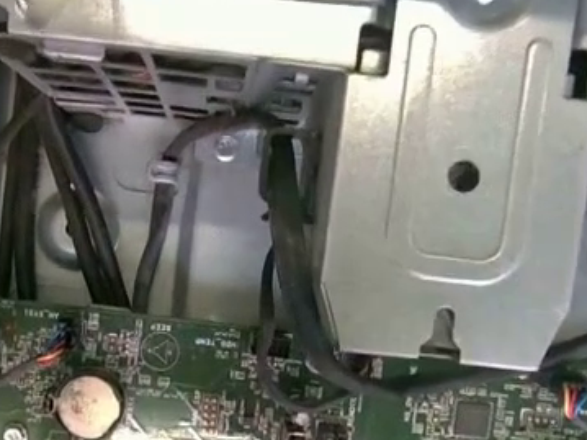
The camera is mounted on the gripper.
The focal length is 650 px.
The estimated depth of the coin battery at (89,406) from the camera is 195 millimetres.
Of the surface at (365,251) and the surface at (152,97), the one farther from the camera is the surface at (152,97).
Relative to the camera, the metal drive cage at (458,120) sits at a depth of 129 millimetres.
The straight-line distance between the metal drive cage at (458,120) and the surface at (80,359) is 138 millimetres.
